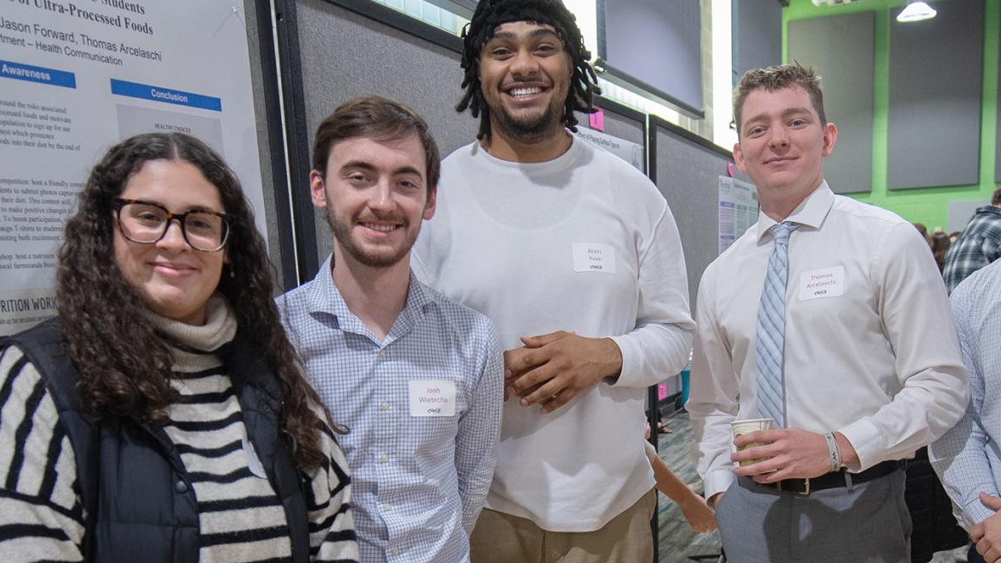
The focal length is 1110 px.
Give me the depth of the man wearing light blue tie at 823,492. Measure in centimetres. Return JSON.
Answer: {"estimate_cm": 199.6}
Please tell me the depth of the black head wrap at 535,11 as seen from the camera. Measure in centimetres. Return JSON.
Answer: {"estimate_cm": 197.0}
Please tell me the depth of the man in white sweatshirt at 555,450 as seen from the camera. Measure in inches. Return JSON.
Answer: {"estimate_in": 78.1}
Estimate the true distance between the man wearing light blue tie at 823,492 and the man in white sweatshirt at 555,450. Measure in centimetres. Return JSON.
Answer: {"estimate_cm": 48.8}
